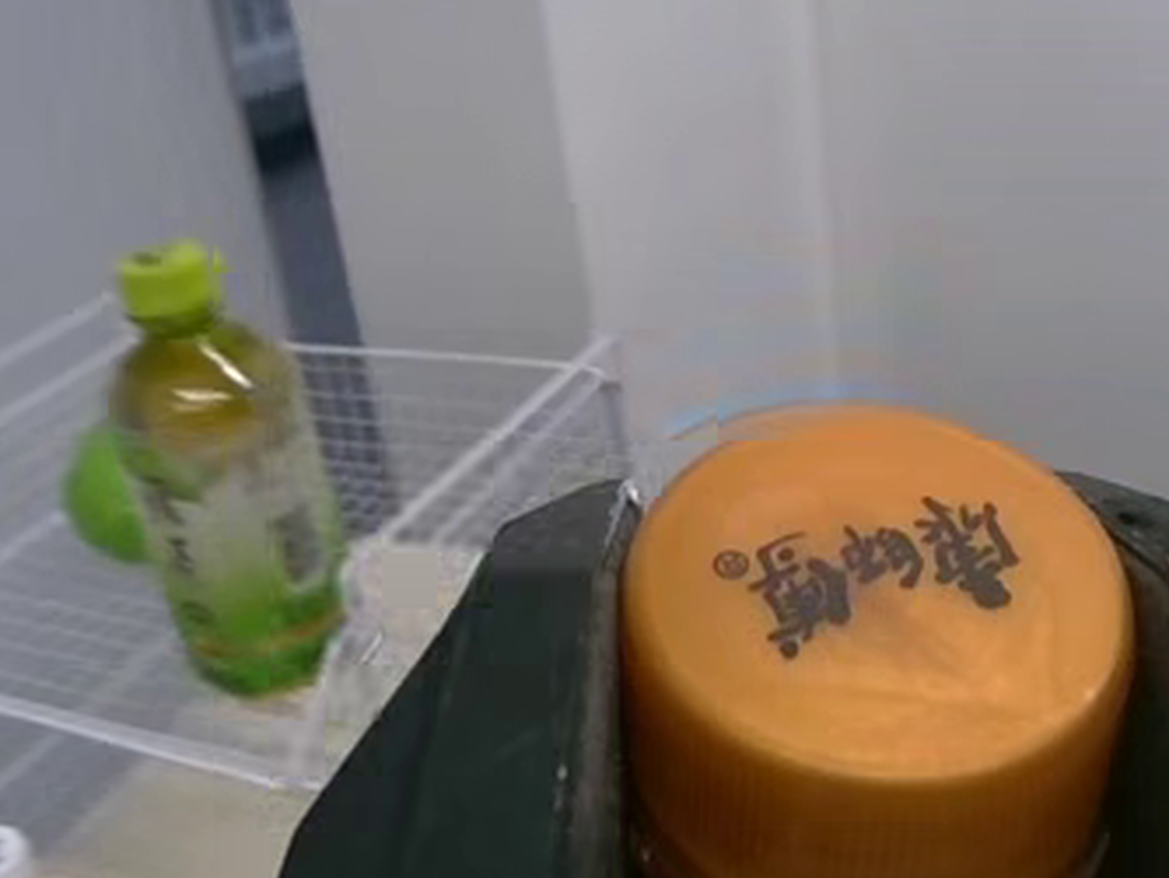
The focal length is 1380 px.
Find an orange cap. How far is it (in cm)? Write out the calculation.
Pixel: (873, 683)
Opposite edges: (622, 652), (1113, 750)
Apparent size = √((1113 − 622)² + (750 − 652)²) = 501 px
Physical size ≈ 2.7 cm
Distance = focal length × physical size / apparent size = 1380 × 2.7 / 501 = 7.4 cm
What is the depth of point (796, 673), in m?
0.073
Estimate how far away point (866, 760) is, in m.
0.069
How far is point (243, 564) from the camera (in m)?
0.462
